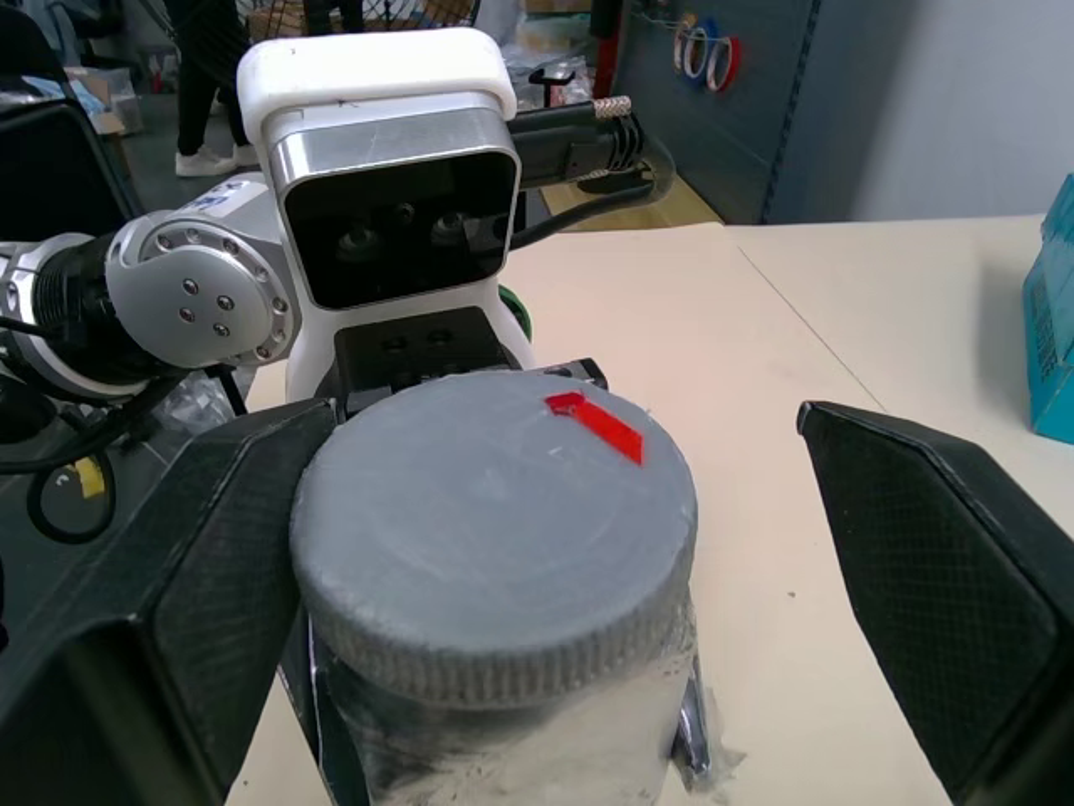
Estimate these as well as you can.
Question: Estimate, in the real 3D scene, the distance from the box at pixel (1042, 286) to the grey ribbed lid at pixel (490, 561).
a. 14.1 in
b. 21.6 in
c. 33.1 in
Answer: b.

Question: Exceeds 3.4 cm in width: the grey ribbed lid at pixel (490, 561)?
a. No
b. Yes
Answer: b.

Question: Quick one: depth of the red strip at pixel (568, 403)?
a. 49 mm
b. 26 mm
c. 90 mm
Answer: c.

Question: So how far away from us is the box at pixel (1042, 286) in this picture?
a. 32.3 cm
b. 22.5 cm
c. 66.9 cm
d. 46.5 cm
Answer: d.

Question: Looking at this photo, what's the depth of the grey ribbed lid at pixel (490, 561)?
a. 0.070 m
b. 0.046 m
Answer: a.

